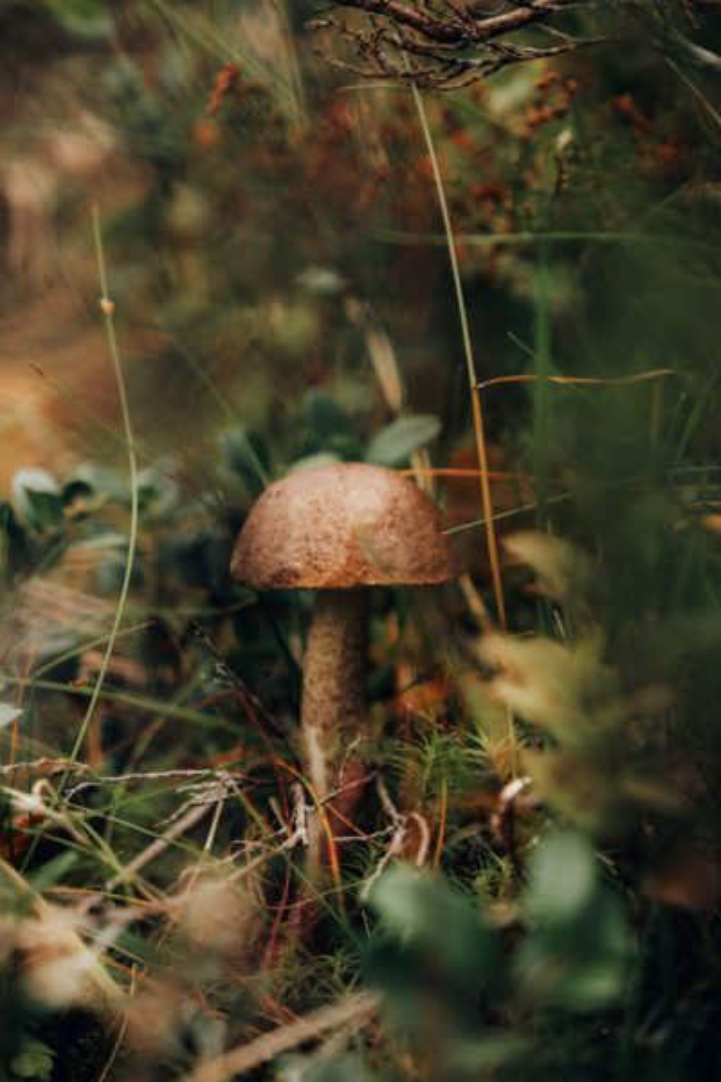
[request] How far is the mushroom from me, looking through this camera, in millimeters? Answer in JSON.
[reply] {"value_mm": 262}
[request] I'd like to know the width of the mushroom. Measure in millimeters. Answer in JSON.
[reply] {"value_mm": 81}
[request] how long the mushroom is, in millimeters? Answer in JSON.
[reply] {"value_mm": 124}
